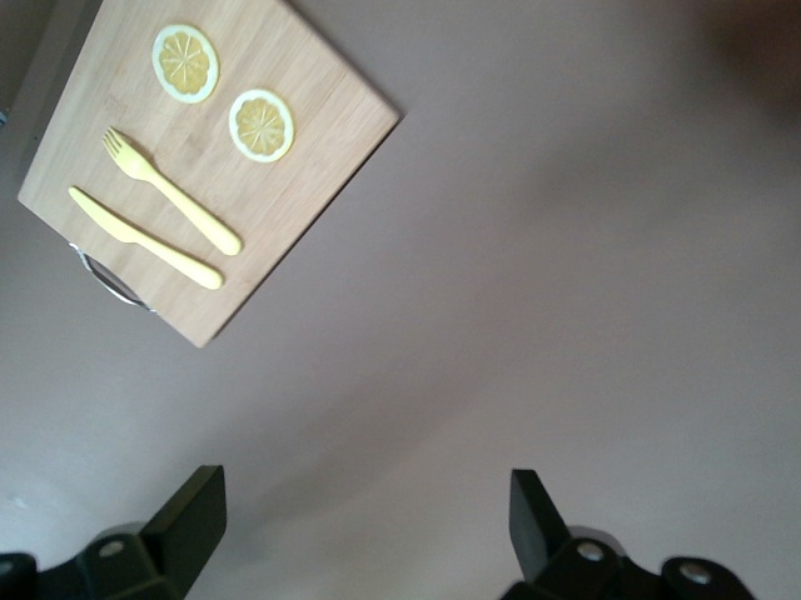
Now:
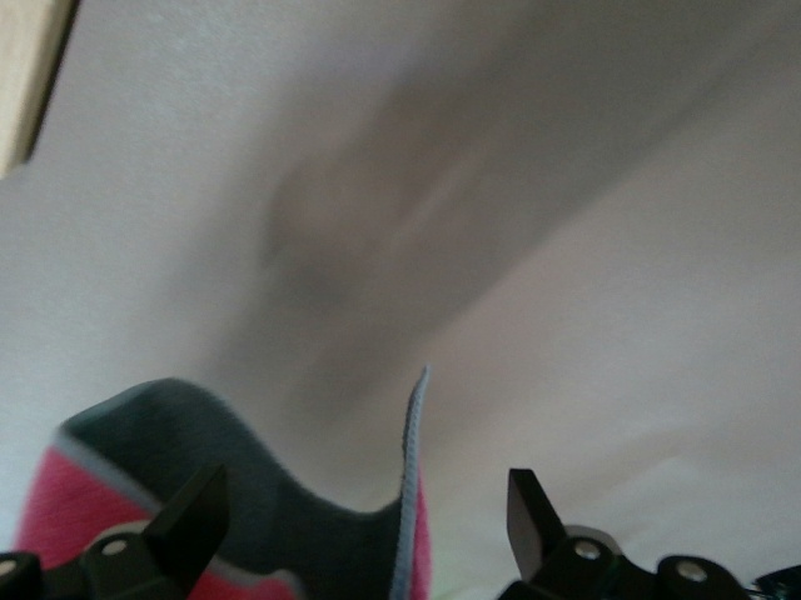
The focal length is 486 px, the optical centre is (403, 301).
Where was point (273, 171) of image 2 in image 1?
[325, 362]
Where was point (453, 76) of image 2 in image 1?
[414, 338]
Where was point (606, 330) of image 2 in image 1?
[502, 478]
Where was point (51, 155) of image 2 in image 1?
[226, 337]
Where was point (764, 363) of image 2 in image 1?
[609, 520]
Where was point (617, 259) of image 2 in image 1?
[503, 437]
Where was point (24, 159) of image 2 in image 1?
[213, 337]
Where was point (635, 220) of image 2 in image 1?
[510, 418]
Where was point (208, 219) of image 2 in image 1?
[289, 377]
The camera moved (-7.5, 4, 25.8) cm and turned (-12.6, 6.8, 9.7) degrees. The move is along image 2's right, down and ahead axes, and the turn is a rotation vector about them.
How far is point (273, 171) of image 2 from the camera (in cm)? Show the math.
Match in image 1: (325, 362)
Lens distortion: small
Without the rotation = (325, 362) rotated by (12.6, -6.8, -9.7) degrees = (268, 273)
Disparity in y = 273 - 171 = 102 px
Pixels from centre = 273 - 301 = -28 px
Depth = (focal length * move down - pixels from centre * move ahead) / disparity = (486 * 4 - (-28) * 25.8) / 102 = (1944 - (-722.4)) / 102 = 2666.4 / 102 = 26.1 cm
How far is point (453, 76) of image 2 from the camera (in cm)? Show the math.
Match in image 1: (414, 338)
Lens distortion: small
Without the rotation = (414, 338) rotated by (12.6, -6.8, -9.7) degrees = (353, 233)
Disparity in y = 233 - 76 = 157 px
Pixels from centre = 233 - 301 = -68 px
Depth = (focal length * move down - pixels from centre * move ahead) / disparity = (486 * 4 - (-68) * 25.8) / 157 = (1944 - (-1754.4)) / 157 = 3698.4 / 157 = 23.6 cm
